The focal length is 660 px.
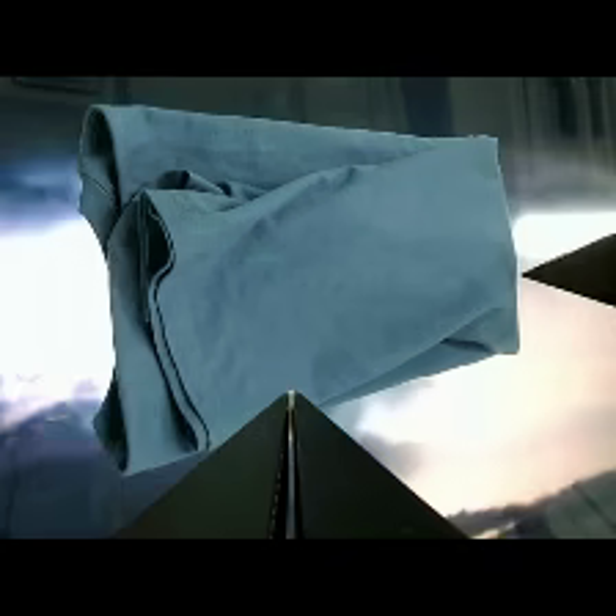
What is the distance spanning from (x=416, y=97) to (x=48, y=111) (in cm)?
27.4

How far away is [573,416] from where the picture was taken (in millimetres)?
582

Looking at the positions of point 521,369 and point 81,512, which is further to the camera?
point 521,369

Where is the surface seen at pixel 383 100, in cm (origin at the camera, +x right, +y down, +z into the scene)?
(7.3, -16.5, 49.9)

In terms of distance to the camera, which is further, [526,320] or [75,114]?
[526,320]

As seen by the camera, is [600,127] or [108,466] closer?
[108,466]

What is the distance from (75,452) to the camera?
39.4 centimetres

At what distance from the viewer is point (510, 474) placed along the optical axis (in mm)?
550

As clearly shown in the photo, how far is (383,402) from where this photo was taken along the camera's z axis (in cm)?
50.1

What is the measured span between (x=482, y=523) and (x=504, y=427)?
8.0cm

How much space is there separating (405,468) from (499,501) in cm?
9.8

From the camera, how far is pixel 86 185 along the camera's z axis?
38.9cm

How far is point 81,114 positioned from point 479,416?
374 mm

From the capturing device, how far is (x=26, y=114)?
0.39 meters

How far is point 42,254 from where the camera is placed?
38.6 centimetres

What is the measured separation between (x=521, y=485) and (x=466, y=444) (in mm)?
69

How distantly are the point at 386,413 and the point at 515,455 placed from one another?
13.4cm

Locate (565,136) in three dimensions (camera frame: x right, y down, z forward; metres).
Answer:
(0.244, -0.160, 0.579)

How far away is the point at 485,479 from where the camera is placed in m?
0.54

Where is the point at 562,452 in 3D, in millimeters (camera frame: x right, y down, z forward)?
(240, 117, 576)

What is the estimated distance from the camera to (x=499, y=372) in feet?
1.80
